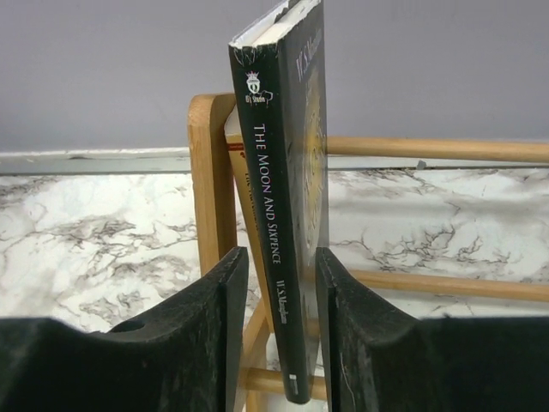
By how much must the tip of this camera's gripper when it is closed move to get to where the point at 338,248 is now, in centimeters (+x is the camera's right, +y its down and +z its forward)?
(6.5, 2.5, 23.7)

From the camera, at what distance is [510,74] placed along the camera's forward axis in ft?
1.105

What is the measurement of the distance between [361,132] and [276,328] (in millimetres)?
305

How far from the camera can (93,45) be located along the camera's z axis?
35.7 centimetres

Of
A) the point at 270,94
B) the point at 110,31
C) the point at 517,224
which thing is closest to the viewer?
the point at 270,94

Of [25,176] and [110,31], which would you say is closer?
[110,31]

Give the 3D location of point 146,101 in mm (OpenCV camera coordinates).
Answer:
(-141, -115, 418)

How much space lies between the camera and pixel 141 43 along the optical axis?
1.147ft

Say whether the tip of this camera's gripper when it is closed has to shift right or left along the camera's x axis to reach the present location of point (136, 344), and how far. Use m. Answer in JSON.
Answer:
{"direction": "left", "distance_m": 0.021}

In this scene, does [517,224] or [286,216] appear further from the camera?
[517,224]

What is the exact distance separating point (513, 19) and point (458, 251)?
8.33 inches

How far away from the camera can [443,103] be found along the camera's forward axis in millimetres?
378

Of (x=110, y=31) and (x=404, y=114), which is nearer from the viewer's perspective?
(x=110, y=31)

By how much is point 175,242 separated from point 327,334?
0.331 meters

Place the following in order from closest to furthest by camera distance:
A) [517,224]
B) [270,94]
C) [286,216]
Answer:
1. [270,94]
2. [286,216]
3. [517,224]

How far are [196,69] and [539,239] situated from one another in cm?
38.2

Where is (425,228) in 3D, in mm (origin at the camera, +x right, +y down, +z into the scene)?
(158, 24, 381)

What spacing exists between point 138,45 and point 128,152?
0.585ft

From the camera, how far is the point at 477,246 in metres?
0.363

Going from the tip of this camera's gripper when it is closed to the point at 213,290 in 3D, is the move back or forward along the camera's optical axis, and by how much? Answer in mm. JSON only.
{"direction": "back", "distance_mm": 50}

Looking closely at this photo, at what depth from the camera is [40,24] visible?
0.342m

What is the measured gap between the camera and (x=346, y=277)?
0.106 m

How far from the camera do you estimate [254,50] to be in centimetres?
11.1

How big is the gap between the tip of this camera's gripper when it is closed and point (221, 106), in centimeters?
7.8

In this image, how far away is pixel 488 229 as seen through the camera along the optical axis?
0.369 m

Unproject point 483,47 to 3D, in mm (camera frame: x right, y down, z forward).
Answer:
(184, -140, 316)

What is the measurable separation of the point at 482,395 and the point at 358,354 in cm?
3.3
